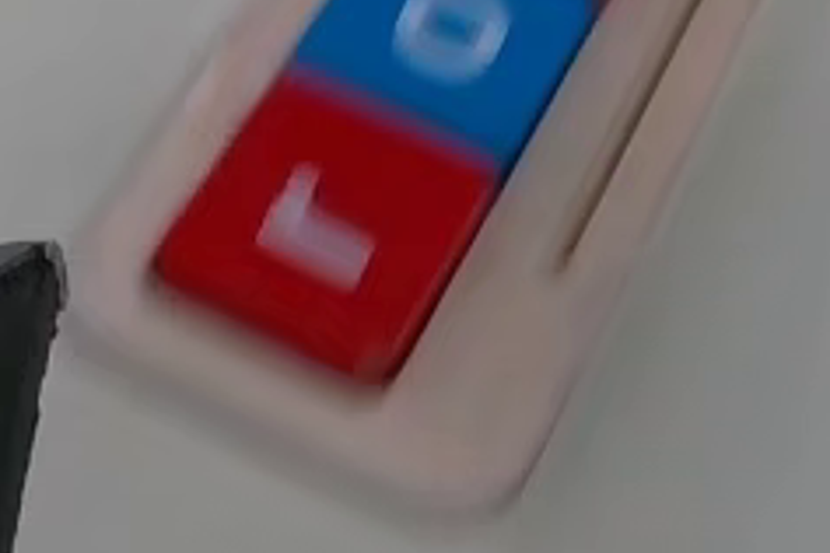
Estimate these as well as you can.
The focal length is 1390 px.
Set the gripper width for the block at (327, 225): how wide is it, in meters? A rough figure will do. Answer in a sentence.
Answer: A gripper closing on the block at (327, 225) needs an opening of about 0.03 m.
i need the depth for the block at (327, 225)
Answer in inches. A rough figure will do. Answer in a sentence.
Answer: From the lens, the block at (327, 225) is about 7 in away.
